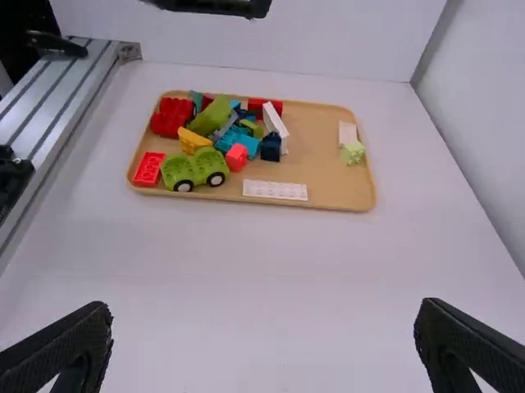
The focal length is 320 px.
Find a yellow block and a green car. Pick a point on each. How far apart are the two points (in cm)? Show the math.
Yellow block: pixel (194, 142), depth ≈ 50.1 cm
Green car: pixel (193, 171), depth ≈ 46.5 cm
Difference in the image plane ≈ 4.9 cm
Depth difference = 50.1 - 46.5 = 3.6 cm
Distance = sqrt(difference in the image plane^2 + depth difference^2) = sqrt(4.9^2 + 3.6^2) = 6.1 cm
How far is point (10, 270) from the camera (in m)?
0.371
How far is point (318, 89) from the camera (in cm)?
70.1
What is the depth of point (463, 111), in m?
0.611
